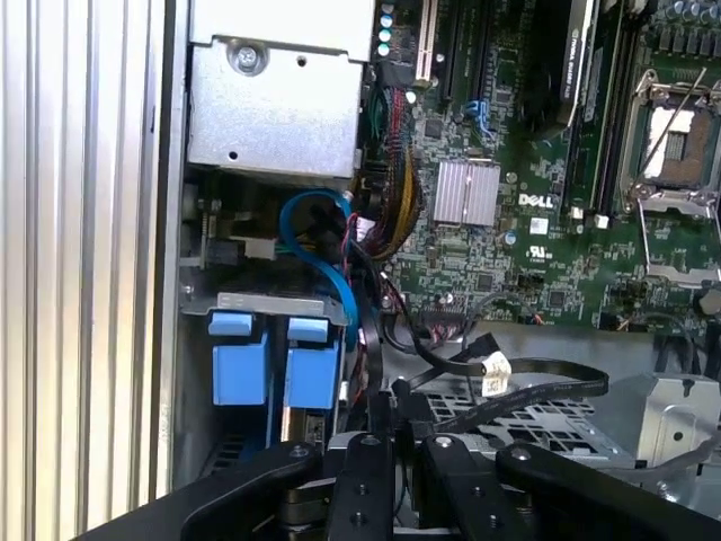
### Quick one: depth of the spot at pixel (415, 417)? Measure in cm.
13.9 centimetres

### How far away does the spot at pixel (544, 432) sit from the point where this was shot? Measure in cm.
29.4 centimetres

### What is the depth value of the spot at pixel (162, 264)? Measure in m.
0.167 metres

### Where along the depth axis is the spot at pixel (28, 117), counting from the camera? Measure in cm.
31.0 centimetres

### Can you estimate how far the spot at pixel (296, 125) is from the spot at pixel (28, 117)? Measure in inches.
10.3 inches

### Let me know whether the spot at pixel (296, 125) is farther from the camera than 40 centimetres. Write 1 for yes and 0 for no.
0

